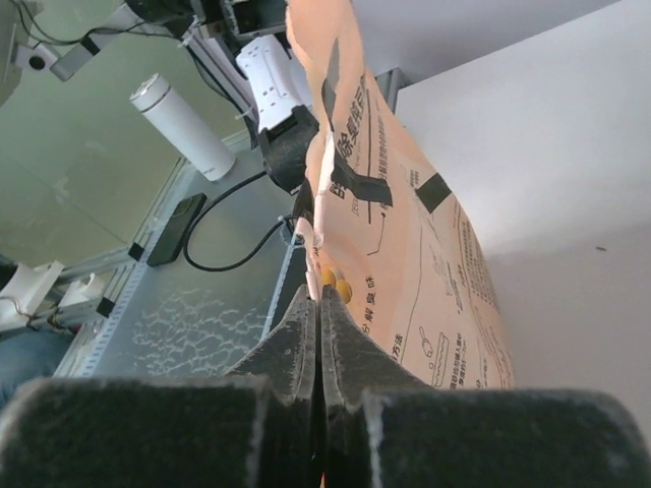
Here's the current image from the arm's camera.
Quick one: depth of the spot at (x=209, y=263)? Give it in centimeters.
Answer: 68.5 cm.
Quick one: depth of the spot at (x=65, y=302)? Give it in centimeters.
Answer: 86.7 cm.
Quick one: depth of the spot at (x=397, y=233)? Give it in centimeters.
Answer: 17.8 cm.
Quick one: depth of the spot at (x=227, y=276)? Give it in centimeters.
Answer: 63.5 cm.
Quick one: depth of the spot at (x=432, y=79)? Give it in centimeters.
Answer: 67.1 cm.
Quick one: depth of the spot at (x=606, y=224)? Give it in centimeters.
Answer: 37.6 cm.
